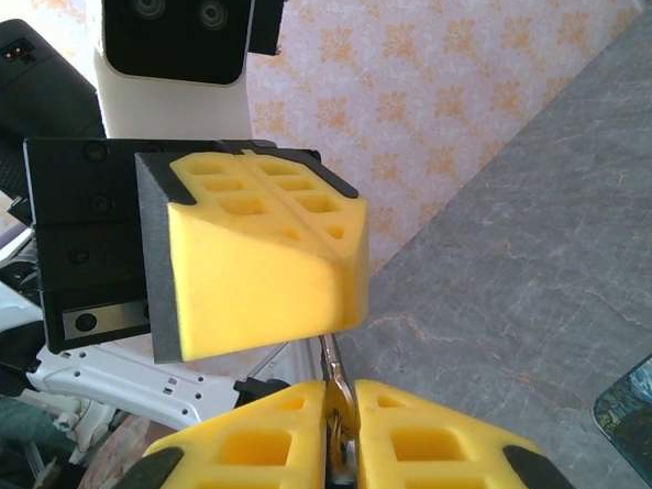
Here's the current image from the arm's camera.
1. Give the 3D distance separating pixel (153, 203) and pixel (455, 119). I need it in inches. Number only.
26.0
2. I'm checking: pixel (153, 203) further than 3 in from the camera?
yes
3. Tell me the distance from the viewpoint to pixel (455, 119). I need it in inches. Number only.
26.8
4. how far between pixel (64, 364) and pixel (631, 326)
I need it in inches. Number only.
20.0
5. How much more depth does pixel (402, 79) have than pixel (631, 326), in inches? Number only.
12.0
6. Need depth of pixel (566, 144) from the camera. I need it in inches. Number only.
21.2
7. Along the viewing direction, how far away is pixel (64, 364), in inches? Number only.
16.4
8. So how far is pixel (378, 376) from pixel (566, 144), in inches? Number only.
15.1
